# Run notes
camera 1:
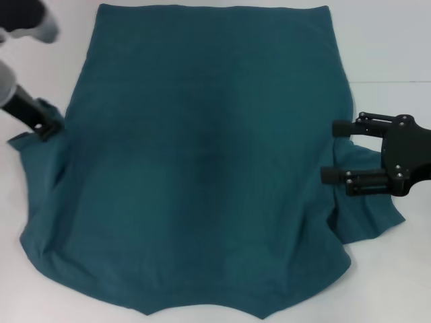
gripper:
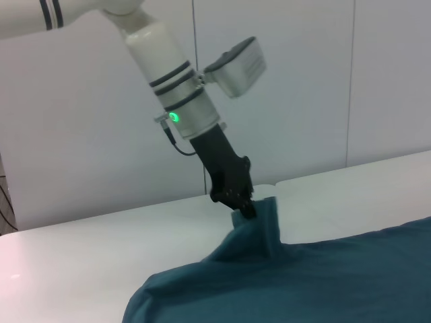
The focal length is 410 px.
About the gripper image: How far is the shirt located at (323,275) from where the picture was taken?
23.5 inches

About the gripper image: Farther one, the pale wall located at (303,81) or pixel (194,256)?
the pale wall located at (303,81)

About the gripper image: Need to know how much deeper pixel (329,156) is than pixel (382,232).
12.0 inches

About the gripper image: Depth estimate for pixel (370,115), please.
39.7 inches

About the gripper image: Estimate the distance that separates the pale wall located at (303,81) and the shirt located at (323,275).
18.5 inches

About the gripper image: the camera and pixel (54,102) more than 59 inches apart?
no

